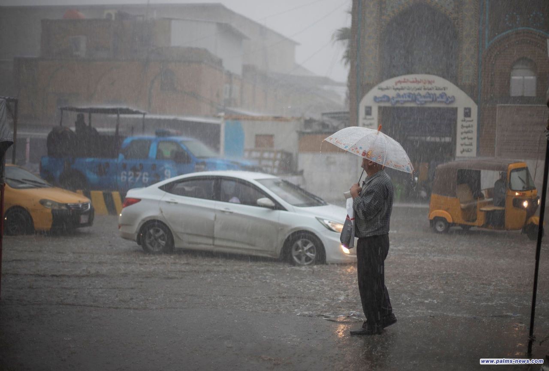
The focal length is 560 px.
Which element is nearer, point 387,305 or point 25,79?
point 387,305

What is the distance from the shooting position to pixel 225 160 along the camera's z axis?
16.4m

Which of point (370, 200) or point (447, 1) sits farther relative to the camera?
point (447, 1)

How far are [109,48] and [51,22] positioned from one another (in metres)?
4.82

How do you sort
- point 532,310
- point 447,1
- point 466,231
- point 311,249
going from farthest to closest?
point 447,1, point 466,231, point 311,249, point 532,310

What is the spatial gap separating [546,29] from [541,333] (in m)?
21.8

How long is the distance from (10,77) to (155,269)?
132 ft

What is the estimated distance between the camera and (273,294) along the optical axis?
725cm

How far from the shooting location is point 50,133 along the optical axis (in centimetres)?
1766

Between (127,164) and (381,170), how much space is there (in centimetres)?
1276

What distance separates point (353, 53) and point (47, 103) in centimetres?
2339

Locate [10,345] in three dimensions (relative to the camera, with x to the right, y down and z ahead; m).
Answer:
(-2.40, 1.45, 5.11)

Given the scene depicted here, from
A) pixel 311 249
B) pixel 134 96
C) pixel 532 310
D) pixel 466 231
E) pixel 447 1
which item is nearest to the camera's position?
pixel 532 310

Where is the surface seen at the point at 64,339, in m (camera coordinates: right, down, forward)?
(-1.98, 1.45, 5.31)

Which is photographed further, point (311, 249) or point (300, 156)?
point (300, 156)

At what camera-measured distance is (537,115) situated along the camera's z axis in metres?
24.0

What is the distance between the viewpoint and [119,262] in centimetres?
951

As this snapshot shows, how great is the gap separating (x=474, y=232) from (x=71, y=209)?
9.83 meters

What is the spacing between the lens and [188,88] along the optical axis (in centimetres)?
3750

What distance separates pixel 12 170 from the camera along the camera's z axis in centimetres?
1269

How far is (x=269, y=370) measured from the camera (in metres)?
4.51

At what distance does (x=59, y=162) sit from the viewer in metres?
17.5

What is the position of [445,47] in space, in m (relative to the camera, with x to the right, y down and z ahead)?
(7.80, -6.28, 25.61)
